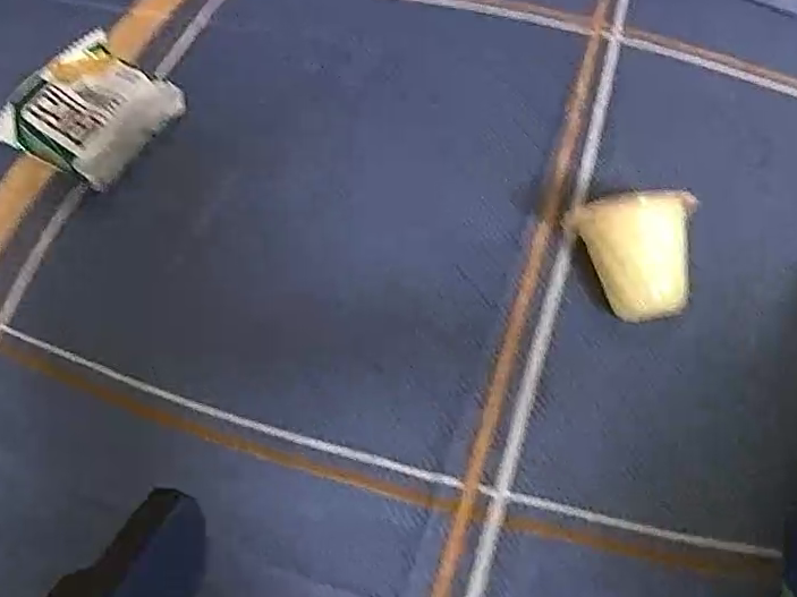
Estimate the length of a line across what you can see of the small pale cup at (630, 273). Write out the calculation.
Physical size ~ 4.3 cm
Edge pixels: (630, 192), (630, 322)
Size in the image = 322 - 192 = 130 px
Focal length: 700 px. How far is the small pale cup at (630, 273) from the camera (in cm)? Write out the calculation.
Distance from the camera = focal length * physical size / size in the image = 700 * 4.3 / 130 = 23.2 cm
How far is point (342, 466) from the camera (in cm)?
21.1
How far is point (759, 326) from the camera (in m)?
0.246
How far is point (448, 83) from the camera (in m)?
0.293
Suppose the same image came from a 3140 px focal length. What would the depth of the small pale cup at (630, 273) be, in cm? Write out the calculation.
Distance from the camera = focal length * physical size / size in the image = 3140 * 4.3 / 130 = 103.9 cm
